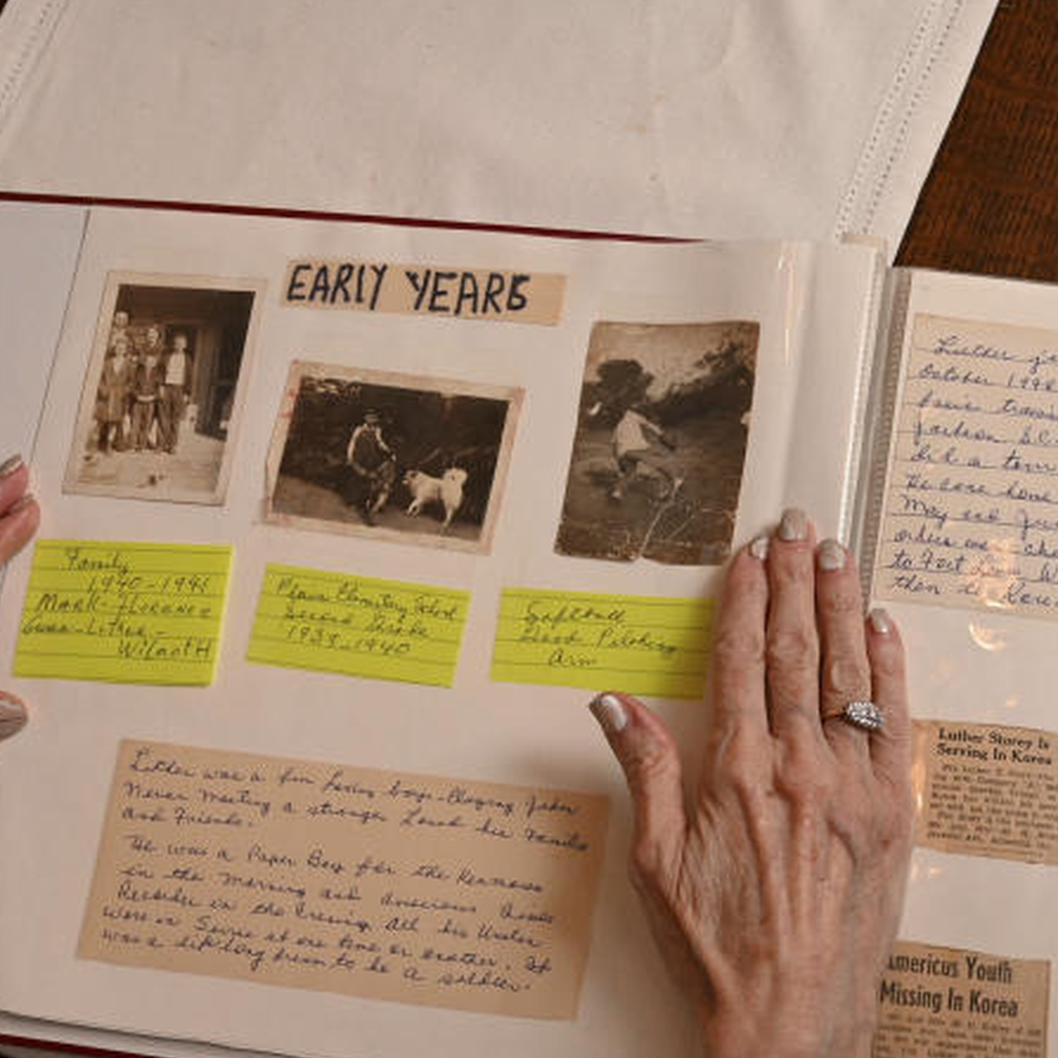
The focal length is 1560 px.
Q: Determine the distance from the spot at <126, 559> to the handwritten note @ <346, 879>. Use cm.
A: Straight line: 16.0 cm.
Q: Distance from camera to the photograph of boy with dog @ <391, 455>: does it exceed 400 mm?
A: Yes
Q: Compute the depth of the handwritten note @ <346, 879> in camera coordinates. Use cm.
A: The depth is 57.6 cm.
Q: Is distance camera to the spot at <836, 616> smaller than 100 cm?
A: Yes
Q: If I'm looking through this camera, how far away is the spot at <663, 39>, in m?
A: 0.657 m.
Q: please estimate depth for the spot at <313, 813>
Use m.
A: Around 0.583 m.
